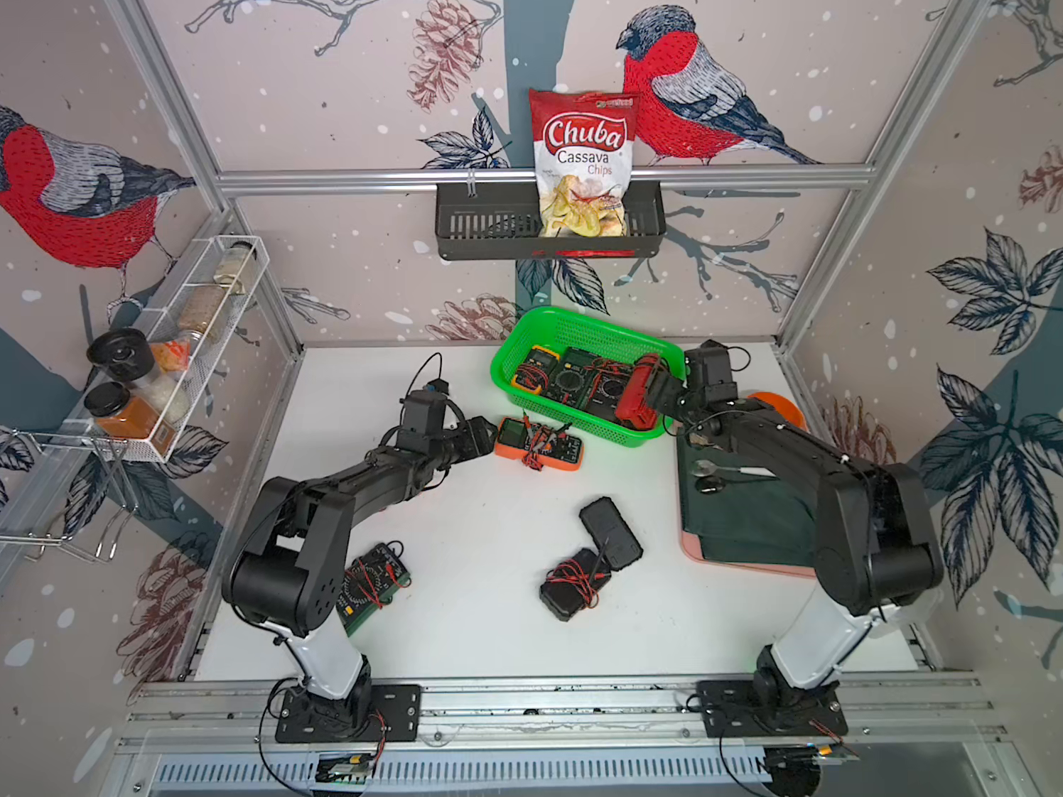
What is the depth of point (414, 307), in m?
1.222
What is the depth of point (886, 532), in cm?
51.6
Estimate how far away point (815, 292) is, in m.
1.141
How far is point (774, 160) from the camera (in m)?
0.960
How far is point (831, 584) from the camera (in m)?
0.513
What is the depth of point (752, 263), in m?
1.152
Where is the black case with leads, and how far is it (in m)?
(573, 584), 0.819 m
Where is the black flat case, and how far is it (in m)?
(612, 535), 0.887 m
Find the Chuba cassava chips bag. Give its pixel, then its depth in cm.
(585, 186), 85.1 cm
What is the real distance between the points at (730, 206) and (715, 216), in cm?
3.2
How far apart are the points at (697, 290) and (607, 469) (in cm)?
49.0
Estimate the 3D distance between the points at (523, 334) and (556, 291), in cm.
13.7
